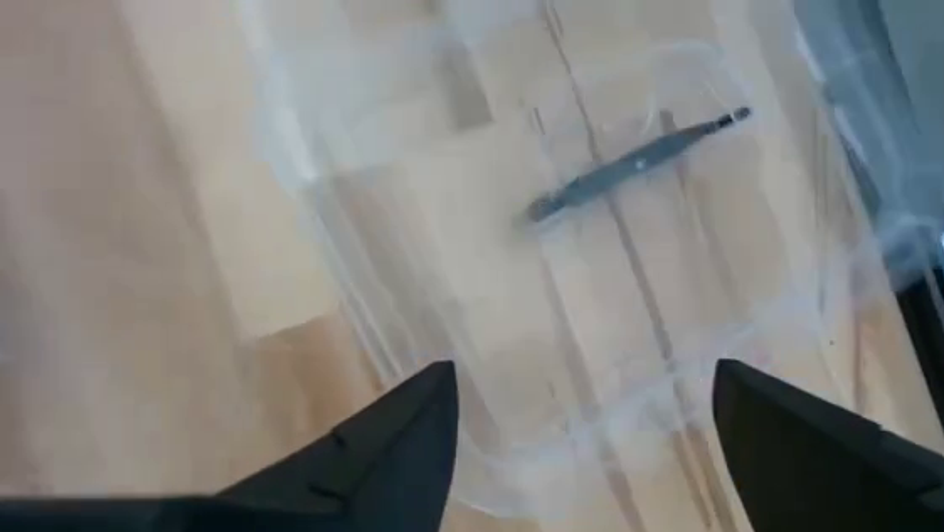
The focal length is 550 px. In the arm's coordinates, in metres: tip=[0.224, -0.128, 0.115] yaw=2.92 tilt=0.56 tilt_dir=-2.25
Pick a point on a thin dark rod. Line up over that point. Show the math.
Thin dark rod: at (636, 160)
Going straight down, the gripper lands at: (483, 384)
Gap right in the picture ~ 0.071 m
Gap up in the picture ~ 0.103 m
Picture right, in the arm's axes = (cos(yaw), sin(yaw)) = (cos(2.92), sin(2.92)) = (-0.976, 0.220)
Picture up, in the arm's axes = (-sin(yaw), cos(yaw)) = (-0.220, -0.976)
Move = gap right * picture right + gap up * picture up = 0.071 * (-0.976, 0.220) + 0.103 * (-0.220, -0.976) = (-0.092, -0.085) m
Goal = tip + move = (0.224, -0.128) + (-0.092, -0.085) = (0.132, -0.213) m
Length of the move = sqrt((-0.092)**2 + (-0.085)**2) = 0.125 m
Already lined up (within 0.02 m)? 0.125 >= 0.02, so no
